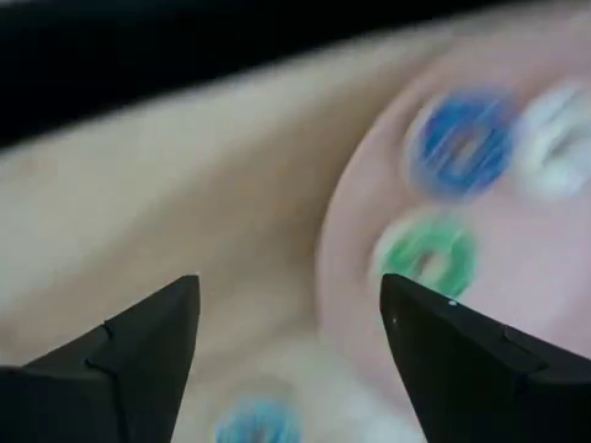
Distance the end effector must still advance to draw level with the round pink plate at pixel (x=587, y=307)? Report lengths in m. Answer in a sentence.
Ignoring sideways offset, the round pink plate at pixel (x=587, y=307) is ahead of the fingertips along the tool axis by 0.11 m.
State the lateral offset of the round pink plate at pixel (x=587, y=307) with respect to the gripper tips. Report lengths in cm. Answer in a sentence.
Relative to the jaws, the side-to-side position of the round pink plate at pixel (x=587, y=307) is 18 cm right.
